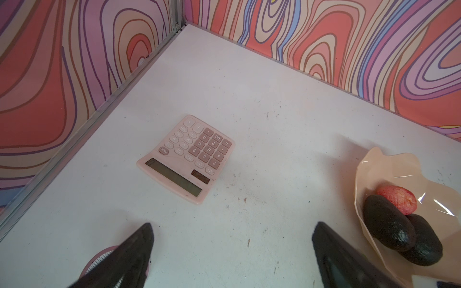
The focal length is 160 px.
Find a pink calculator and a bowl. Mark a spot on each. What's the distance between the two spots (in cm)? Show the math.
Pink calculator: at (186, 161), depth ≈ 28.4 cm
Bowl: at (381, 170), depth ≈ 36.1 cm
Gap across the image ≈ 41.8 cm
Depth gap = 36.1 − 28.4 = 7.7 cm
Distance = √(gap across the image² + depth gap²) = √(41.8² + 7.7²) = 42.5 cm
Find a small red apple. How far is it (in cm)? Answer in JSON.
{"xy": [401, 197], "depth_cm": 31.6}
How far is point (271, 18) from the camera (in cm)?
45.8
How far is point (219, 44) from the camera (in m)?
0.484
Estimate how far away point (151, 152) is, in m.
0.276
